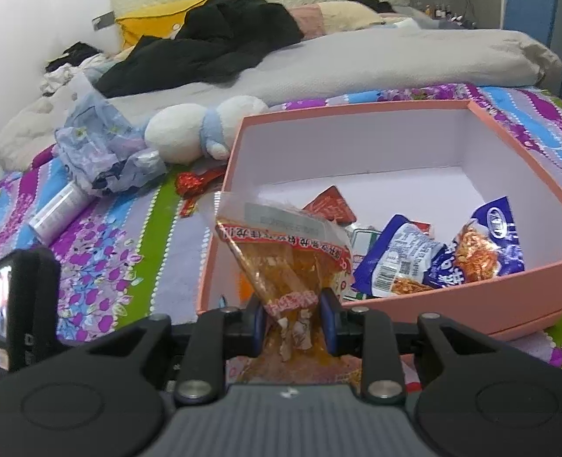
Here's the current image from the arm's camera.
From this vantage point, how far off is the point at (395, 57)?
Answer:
I'd estimate 68.0cm.
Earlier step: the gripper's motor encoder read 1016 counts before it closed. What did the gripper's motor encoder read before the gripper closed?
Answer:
1016 counts
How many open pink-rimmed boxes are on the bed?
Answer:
There is one open pink-rimmed box.
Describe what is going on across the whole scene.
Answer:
A black gripper holds a crinkly orange-brown packet at the front edge of an open pink and white box that has other packets in it. The box sits on a bed with a colourful floral and striped cover, next to a white soft toy and a crumpled plastic bag. Pillows and dark cloth are piled further back.
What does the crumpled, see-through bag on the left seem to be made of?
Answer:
It seems to be made of thin plastic.
